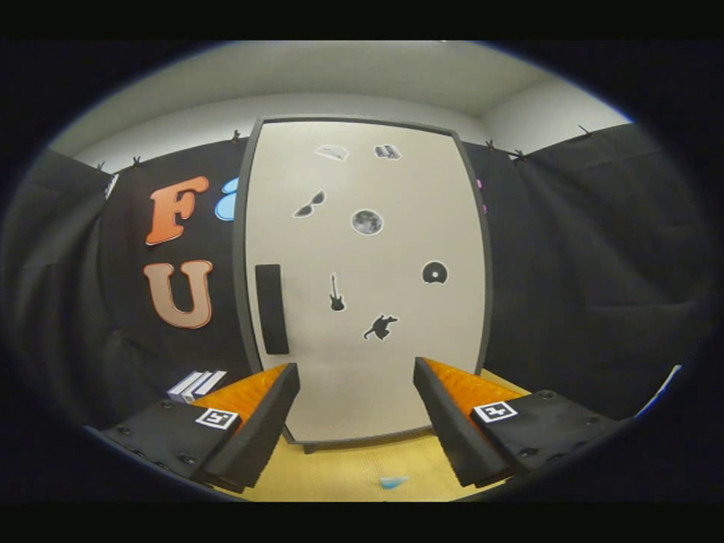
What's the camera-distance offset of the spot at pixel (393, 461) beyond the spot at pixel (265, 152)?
16.0 cm
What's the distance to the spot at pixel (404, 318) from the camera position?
34.7 cm
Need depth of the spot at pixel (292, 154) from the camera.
31.9 cm
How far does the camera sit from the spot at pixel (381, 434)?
39.7 cm
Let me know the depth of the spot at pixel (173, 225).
74.8 cm
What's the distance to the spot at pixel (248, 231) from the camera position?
29.5 cm
